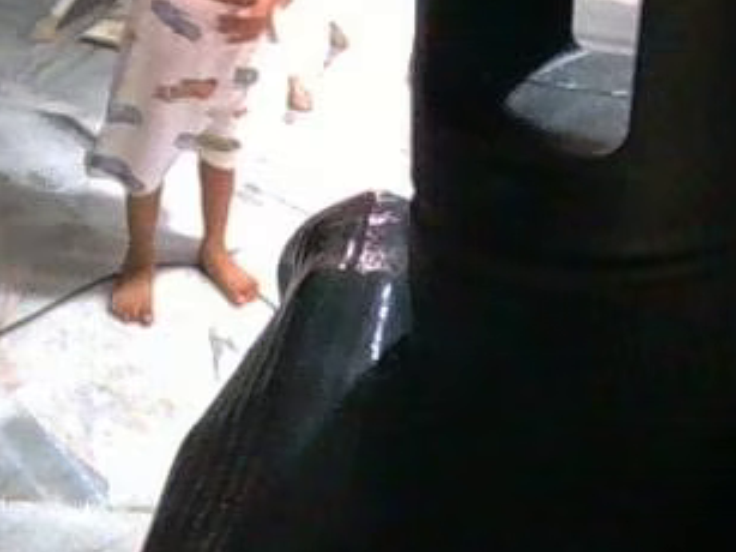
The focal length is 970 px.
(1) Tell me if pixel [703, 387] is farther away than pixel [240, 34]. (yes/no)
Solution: No.
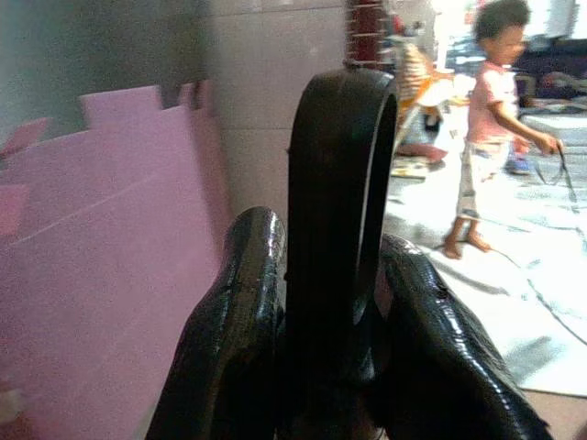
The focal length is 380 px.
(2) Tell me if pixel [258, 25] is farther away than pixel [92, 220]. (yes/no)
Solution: Yes.
